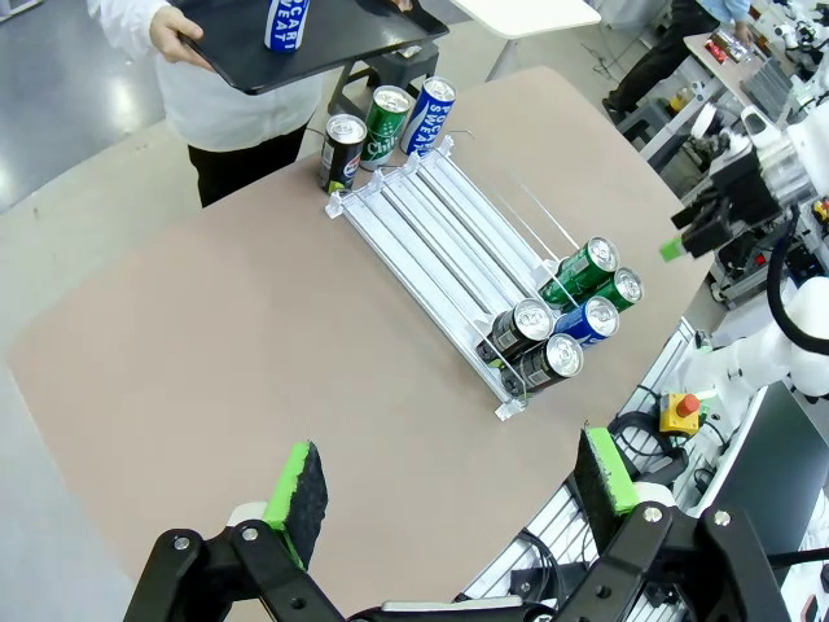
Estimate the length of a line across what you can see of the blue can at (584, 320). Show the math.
True span ≈ 4.9 cm
Opposite edges: (576, 307), (598, 341)
Span in the image = √((598 − 576)² + (341 − 307)²) = 40 px
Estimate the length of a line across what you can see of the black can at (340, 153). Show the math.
True span ≈ 4.8 cm
Opposite edges: (323, 151), (359, 157)
Span in the image = √((359 − 323)² + (157 − 151)²) = 36 px
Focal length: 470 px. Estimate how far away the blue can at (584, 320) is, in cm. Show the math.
Depth = focal length × true span ÷ span in the image = 470 × 4.9 ÷ 40 = 57.6 cm
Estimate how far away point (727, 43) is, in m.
1.627
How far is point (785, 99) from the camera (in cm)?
158.8
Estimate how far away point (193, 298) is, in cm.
54.2
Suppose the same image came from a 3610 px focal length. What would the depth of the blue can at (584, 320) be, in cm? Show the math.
Depth = focal length × true span ÷ span in the image = 3610 × 4.9 ÷ 40 = 442.2 cm
